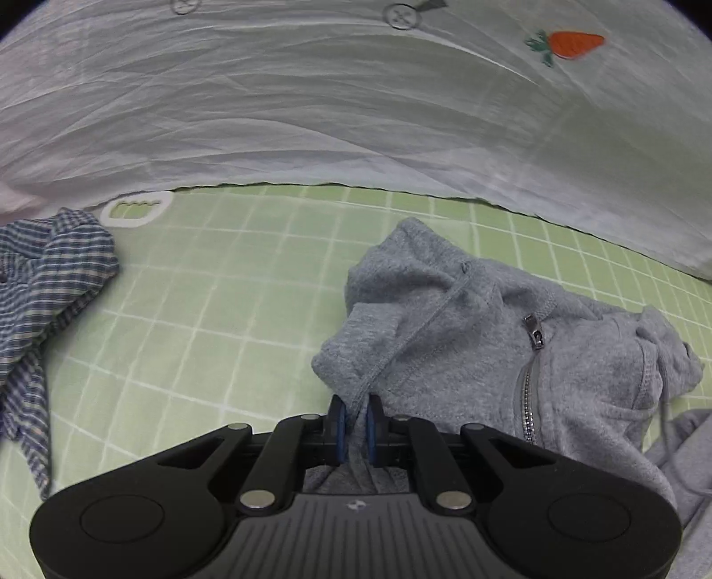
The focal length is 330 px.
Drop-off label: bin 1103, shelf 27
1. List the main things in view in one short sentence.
A grey garment, a blue and white checked cloth, a green mat with white grid lines, a white sheet with a carrot picture and a black gripper are in view.
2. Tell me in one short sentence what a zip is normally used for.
A zip is normally used to fasten and unfasten openings in things such as clothes and bags.
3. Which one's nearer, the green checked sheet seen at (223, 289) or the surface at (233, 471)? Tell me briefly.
That would be the surface at (233, 471).
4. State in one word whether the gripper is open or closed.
Closed
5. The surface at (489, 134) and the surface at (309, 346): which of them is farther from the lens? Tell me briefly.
I think the surface at (489, 134).
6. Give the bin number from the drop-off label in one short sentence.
The bin number is 1103.
